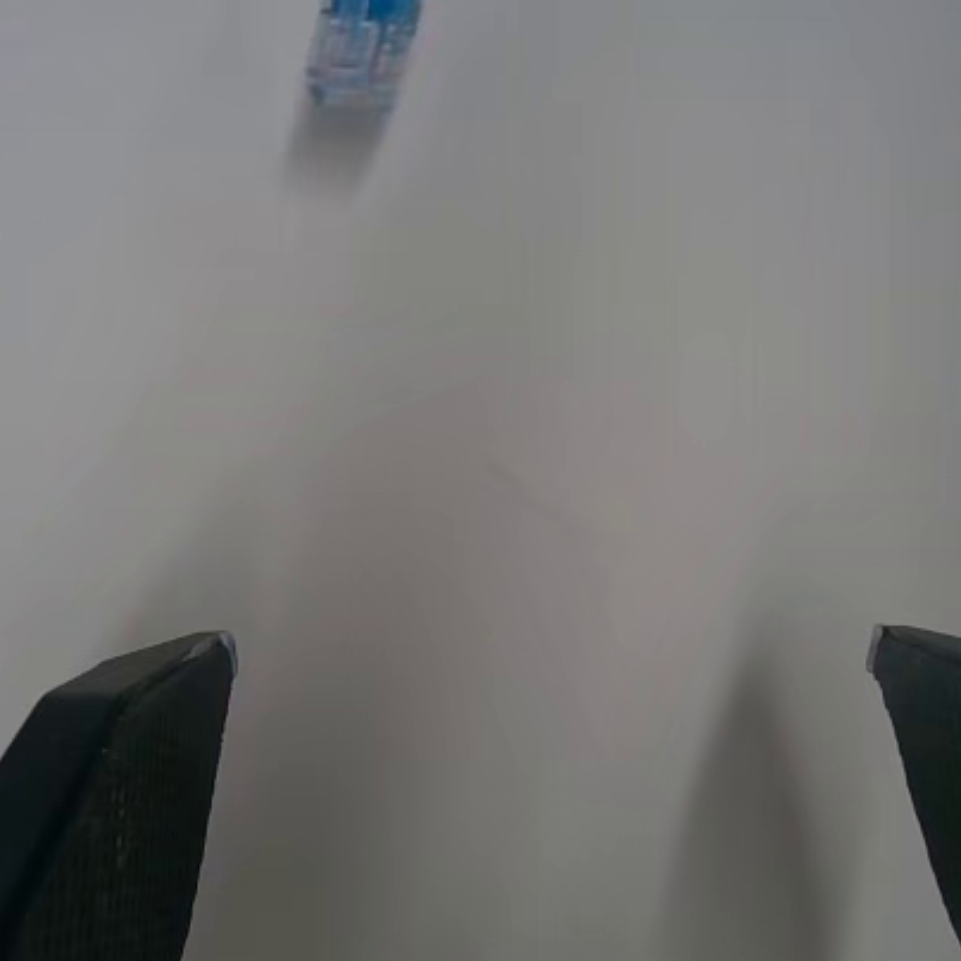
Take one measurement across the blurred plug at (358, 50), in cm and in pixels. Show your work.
True size: about 1.5 cm
Endpoints: (316, 40), (406, 62)
Size in pixels = sqrt((406 - 316)^2 + (62 - 40)^2) = 93 px
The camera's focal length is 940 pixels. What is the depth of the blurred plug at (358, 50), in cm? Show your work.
Depth = focal length * true size / size in pixels = 940 * 1.5 / 93 = 15.2 cm
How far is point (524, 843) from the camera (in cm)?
11.5
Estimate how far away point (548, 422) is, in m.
0.136
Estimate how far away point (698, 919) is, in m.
0.115
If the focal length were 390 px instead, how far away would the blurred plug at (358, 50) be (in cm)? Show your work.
Depth = focal length * true size / size in pixels = 390 * 1.5 / 93 = 6.3 cm
